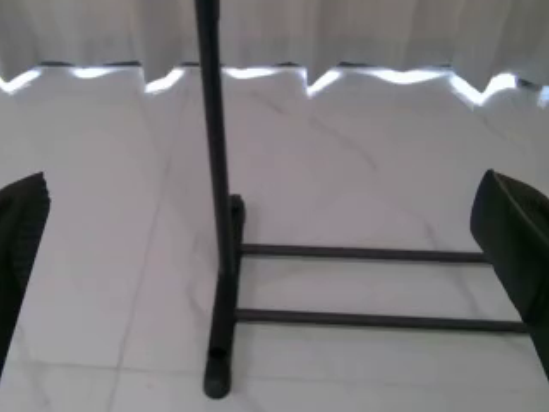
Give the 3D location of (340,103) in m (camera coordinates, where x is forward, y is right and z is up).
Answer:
(1.364, 0.158, 0.248)

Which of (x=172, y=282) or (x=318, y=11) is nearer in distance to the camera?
(x=172, y=282)

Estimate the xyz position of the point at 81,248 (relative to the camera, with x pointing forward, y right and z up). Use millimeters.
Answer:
(1003, -361, -79)

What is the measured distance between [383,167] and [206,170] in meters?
0.373

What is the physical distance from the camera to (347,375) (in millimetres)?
838

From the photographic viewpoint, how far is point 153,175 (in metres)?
1.159

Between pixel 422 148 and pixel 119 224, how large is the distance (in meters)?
0.674

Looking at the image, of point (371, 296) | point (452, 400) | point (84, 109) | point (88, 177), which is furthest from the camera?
point (84, 109)

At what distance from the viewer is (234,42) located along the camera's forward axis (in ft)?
4.573

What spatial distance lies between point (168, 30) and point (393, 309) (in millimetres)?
878

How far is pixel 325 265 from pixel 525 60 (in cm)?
79.0

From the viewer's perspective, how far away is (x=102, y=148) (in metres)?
1.223

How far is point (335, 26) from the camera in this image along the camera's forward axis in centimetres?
135.8

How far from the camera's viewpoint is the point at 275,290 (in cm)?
94.7

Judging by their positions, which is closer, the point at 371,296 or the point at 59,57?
the point at 371,296

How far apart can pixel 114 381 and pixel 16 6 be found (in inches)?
39.98

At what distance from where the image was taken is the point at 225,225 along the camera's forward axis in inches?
31.59

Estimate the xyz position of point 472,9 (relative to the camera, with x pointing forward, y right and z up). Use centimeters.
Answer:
(132.0, 45.4, 45.5)

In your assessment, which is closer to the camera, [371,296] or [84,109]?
[371,296]

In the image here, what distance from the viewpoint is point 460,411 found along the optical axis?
31.72 inches

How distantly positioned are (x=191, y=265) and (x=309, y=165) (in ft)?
1.193

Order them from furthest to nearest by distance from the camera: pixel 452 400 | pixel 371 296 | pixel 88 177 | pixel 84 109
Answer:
1. pixel 84 109
2. pixel 88 177
3. pixel 371 296
4. pixel 452 400

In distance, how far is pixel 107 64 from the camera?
1439 millimetres
